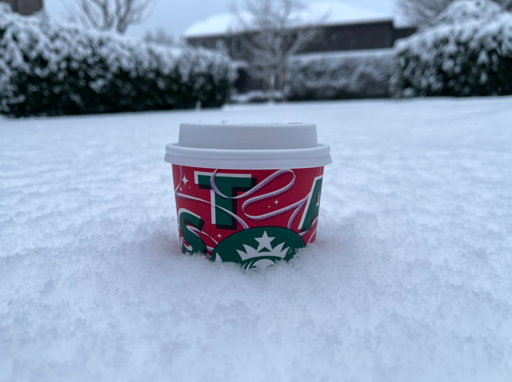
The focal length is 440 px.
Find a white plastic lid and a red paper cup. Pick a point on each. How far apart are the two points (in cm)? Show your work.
White plastic lid: at (248, 146), depth ≈ 24.5 cm
Red paper cup: at (247, 190), depth ≈ 24.6 cm
Offset across the image ≈ 2.4 cm
Depth offset = 24.6 - 24.5 = 0.1 cm
Straight-line distance = sqrt(offset across the image^2 + depth offset^2) = sqrt(2.4^2 + 0.1^2) = 2.4 cm
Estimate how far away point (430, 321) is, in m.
0.24
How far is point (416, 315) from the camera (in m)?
0.24
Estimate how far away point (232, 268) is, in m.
0.25
